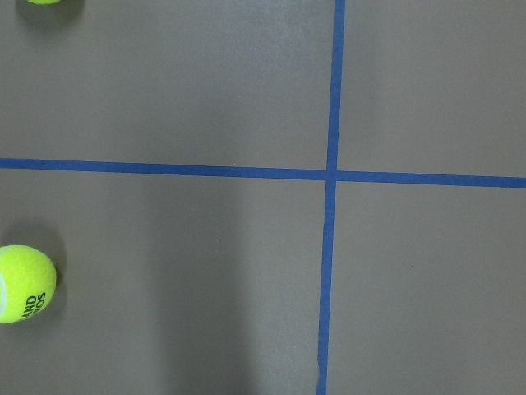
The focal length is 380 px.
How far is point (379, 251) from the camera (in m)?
0.366
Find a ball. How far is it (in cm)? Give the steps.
Position in the image: (28, 273)
Edge pixels: (28, 246), (28, 318)
Apparent size = 318 − 246 = 72 px
True size ≈ 6.3 cm
Depth = focal length × true size / apparent size = 380 × 6.3 / 72 = 33.2 cm
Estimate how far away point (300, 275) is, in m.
0.369
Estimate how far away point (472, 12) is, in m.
0.356
